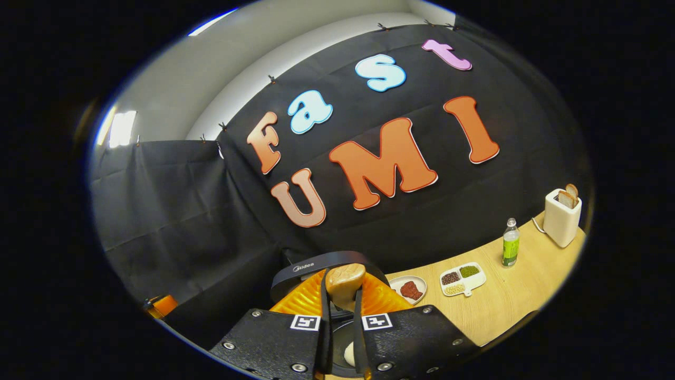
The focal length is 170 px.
How far do you reckon the surface at (224, 159) is from the surface at (229, 147)? Answer in mm.
102
What's the range from the camera to the surface at (208, 234)? Answer in mm.
666
Does the surface at (362, 291) or the surface at (229, 147) sit farther from the camera?
surface at (229, 147)
Which is the more distant of the surface at (336, 275) and the surface at (224, 159)?
surface at (224, 159)
Tell me how far into the scene the surface at (331, 237) sits, measured from the camera. Answer in mm.
749
How far is the surface at (267, 220) from me, looking through this camera? Answer in mm.
890
Between the surface at (267, 220) and the surface at (208, 234), how far is it? Answer in mm.
367
